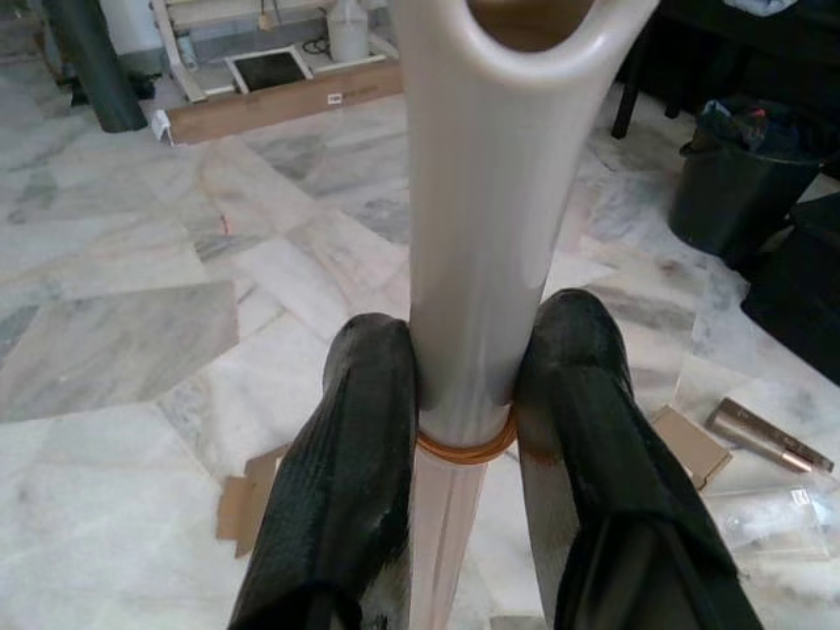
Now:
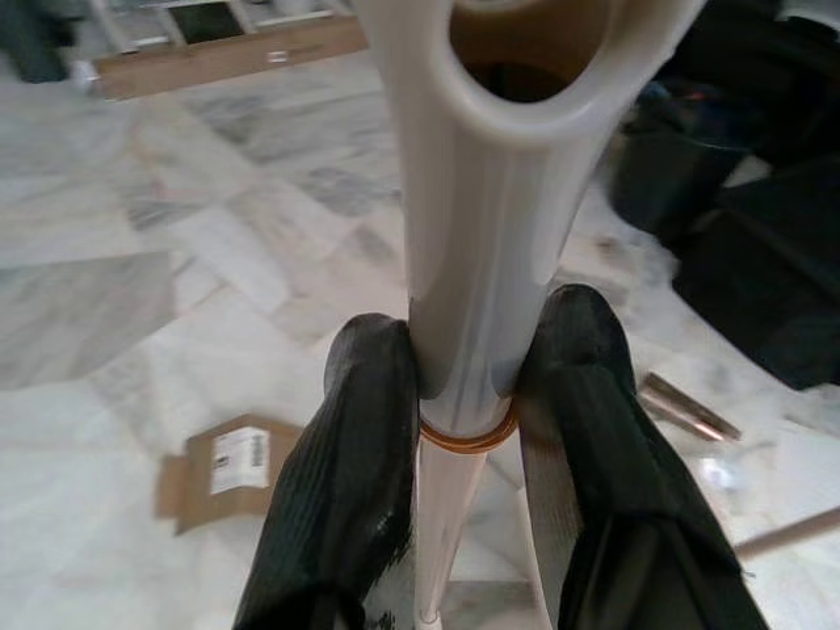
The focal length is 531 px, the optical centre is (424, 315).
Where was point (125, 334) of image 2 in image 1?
[190, 358]
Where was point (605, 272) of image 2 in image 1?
[669, 295]
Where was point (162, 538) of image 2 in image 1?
[222, 560]
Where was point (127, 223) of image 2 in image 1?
[195, 255]
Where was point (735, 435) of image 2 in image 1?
[827, 466]
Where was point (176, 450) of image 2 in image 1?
[237, 472]
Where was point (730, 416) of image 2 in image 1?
[819, 446]
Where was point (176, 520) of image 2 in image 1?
[236, 542]
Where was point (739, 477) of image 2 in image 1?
[836, 512]
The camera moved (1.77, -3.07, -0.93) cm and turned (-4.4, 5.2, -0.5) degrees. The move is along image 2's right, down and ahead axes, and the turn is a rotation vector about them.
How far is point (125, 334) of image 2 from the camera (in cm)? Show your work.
Same point in image 1: (190, 358)
Lens distortion: small
Without the rotation = (190, 358) rotated by (4.4, -5.2, 0.5) degrees = (131, 316)
Shift in y = 316 - 334 = -18 px
Pixels from centre = 316 - 315 = 1 px
Depth = (focal length * move down - pixels from centre * move ahead) / shift = (531 * (-3.07) - 1 * (-0.93)) / (-18) = (-1630.17 - (-0.93)) / (-18) = -1629.24 / (-18) = 90.5 cm
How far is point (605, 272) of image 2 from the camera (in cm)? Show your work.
Same point in image 1: (669, 295)
Lens distortion: small
Without the rotation = (669, 295) rotated by (4.4, -5.2, 0.5) degrees = (614, 257)
Shift in y = 257 - 272 = -15 px
Pixels from centre = 257 - 315 = -58 px
Depth = (focal length * move down - pixels from centre * move ahead) / shift = (531 * (-3.07) - (-58) * (-0.93)) / (-15) = (-1630.17 - 53.94) / (-15) = -1684.11 / (-15) = 112.3 cm
